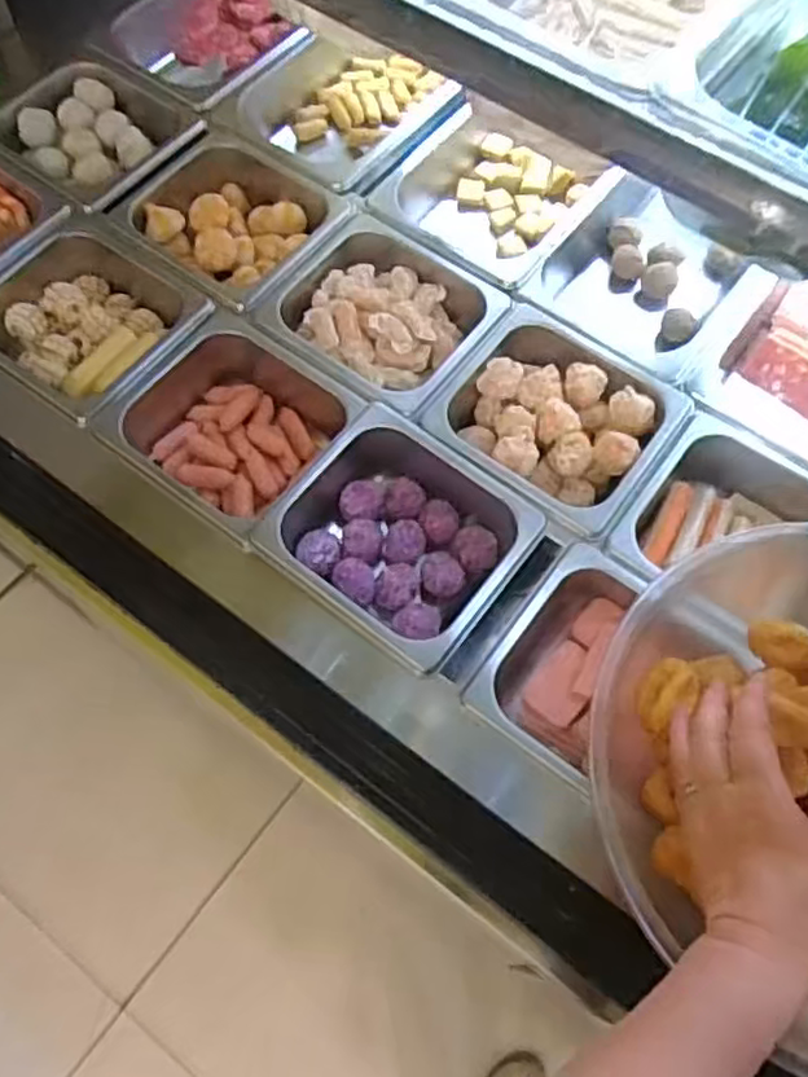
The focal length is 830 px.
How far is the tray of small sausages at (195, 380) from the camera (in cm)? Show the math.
Edge pixels: (335, 371), (205, 523)
Real size ≈ 16.7 cm
Size in the image = √((335 - 205)² + (523 - 371)²) = 200 px
Distance = focal length × real size / size in the image = 830 × 16.7 / 200 = 69.3 cm
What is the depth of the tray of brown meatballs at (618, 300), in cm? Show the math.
Edge pixels: (580, 223), (726, 334)
Real size ≈ 17.6 cm
Size in the image = √((726 - 580)² + (334 - 223)²) = 183 px
Distance = focal length × real size / size in the image = 830 × 17.6 / 183 = 79.8 cm
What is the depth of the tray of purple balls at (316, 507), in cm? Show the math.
Edge pixels: (308, 470), (485, 608)
Real size ≈ 17.7 cm
Size in the image = √((485 - 308)² + (608 - 470)²) = 224 px
Distance = focal length × real size / size in the image = 830 × 17.7 / 224 = 65.6 cm
